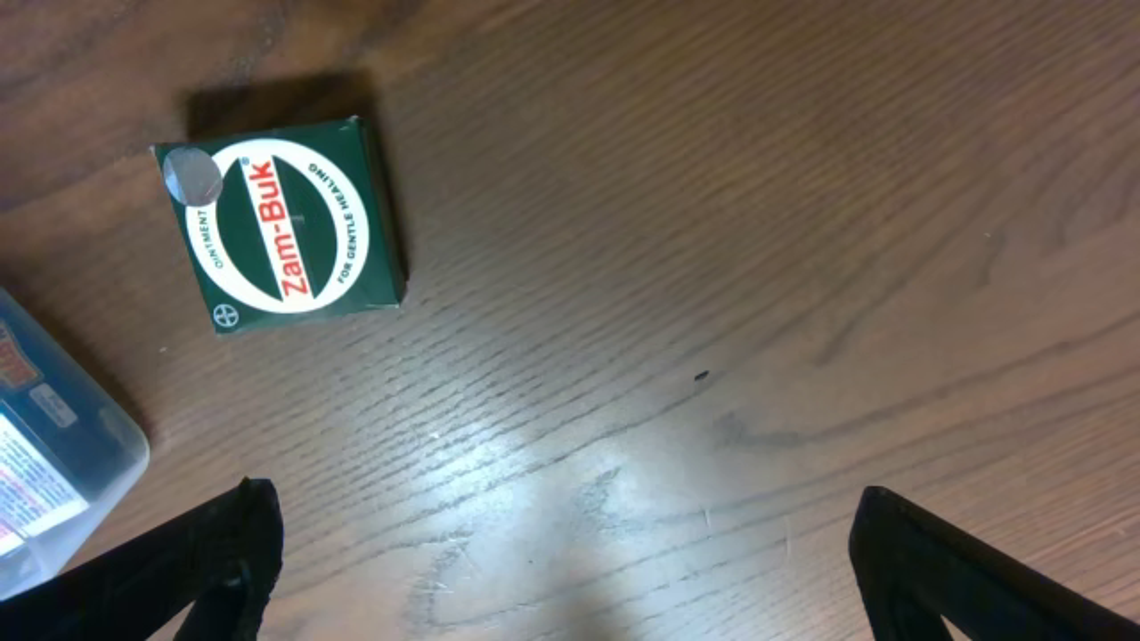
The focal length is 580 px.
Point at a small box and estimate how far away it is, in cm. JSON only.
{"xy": [278, 194], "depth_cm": 17.6}
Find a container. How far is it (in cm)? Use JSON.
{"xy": [73, 442], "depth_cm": 20.1}
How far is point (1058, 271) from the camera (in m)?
0.254
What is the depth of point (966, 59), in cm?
21.7
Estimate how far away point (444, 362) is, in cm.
23.2
